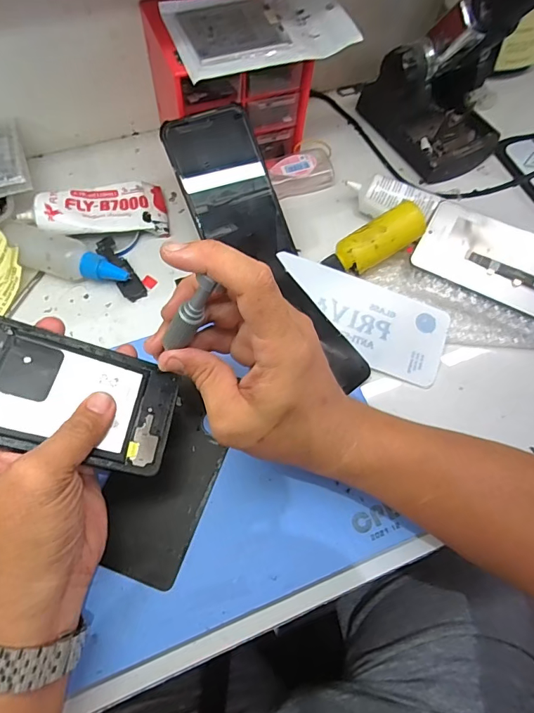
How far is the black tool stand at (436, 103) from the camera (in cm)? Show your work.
Opposite edges: (427, 40), (428, 184)
Real size ≈ 15.0 cm
Size in pixels = sqrt((428 - 427)^2 + (184 - 40)^2) = 144 px
Focal length ≈ 430 px
Distance = focal length * real size / size in pixels = 430 * 15.0 / 144 = 44.8 cm
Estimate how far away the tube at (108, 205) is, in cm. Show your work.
Opposite edges: (32, 209), (168, 209)
Real size ≈ 12.8 cm
Size in pixels = 168 - 32 = 136 px
Distance = focal length * real size / size in pixels = 430 * 12.8 / 136 = 40.5 cm
